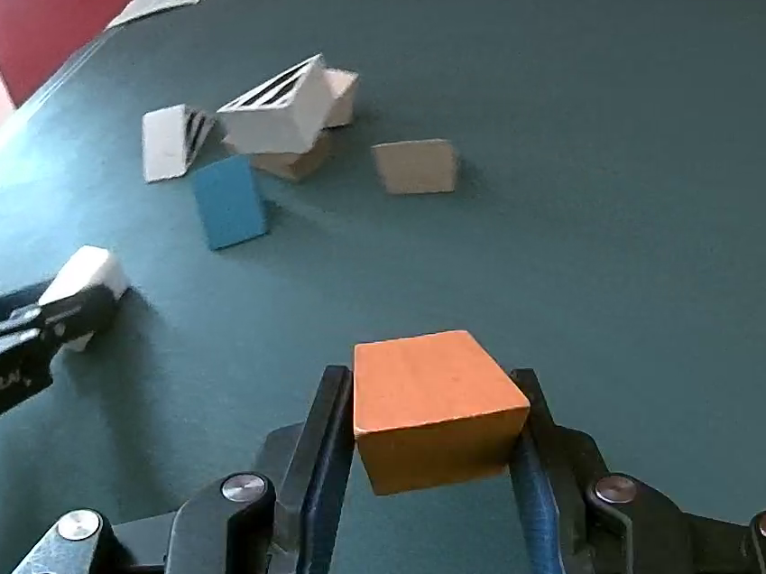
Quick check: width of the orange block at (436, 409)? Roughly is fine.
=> Around 33 millimeters
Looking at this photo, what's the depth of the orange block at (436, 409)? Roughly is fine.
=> Around 102 millimeters
